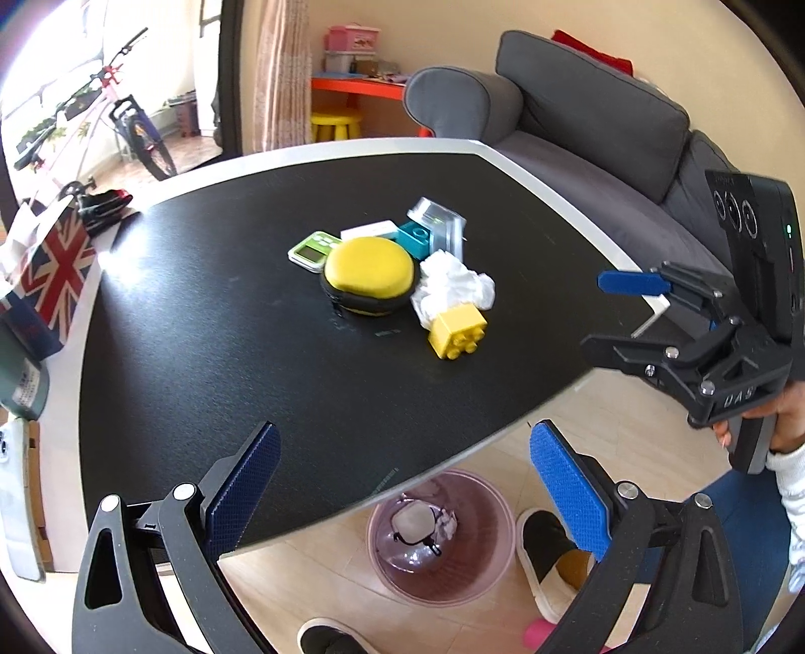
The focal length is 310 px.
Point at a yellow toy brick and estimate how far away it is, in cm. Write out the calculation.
Location: (457, 330)
Edges: (430, 343), (486, 320)
Size in pixels = sqrt((486 - 430)^2 + (343 - 320)^2) = 61 px
True size: about 4.4 cm
Depth = focal length * true size / size in pixels = 310 * 4.4 / 61 = 22.4 cm
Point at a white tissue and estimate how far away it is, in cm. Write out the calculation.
Location: (448, 284)
Edges: (411, 297), (481, 273)
Size in pixels = sqrt((481 - 411)^2 + (297 - 273)^2) = 74 px
True size: about 5.8 cm
Depth = focal length * true size / size in pixels = 310 * 5.8 / 74 = 24.3 cm
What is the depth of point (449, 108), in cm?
58.2
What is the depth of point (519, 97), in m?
0.784
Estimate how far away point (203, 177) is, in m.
0.354
